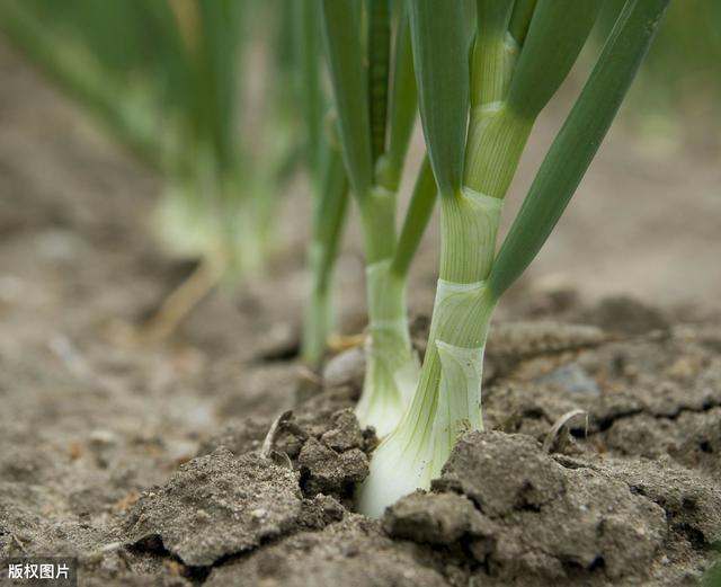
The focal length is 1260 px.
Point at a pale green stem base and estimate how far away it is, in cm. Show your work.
Position in the image: (443, 361)
Endpoints: (377, 516), (488, 196)
Size in pixels = √((488 − 377)² + (516 − 196)²) = 339 px
Real size ≈ 10.7 cm
Distance = focal length × real size ÷ size in pixels = 1260 × 10.7 ÷ 339 = 39.8 cm
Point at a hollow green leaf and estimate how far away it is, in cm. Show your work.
Position in the image: (400, 103)
Endpoints: (393, 190), (407, 6)
Size in pixels = √((407 − 393)² + (190 − 6)²) = 185 px
Real size ≈ 6.4 cm
Distance = focal length × real size ÷ size in pixels = 1260 × 6.4 ÷ 185 = 43.6 cm
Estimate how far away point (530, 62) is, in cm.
37.4
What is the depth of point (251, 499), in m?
0.389
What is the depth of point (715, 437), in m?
0.441
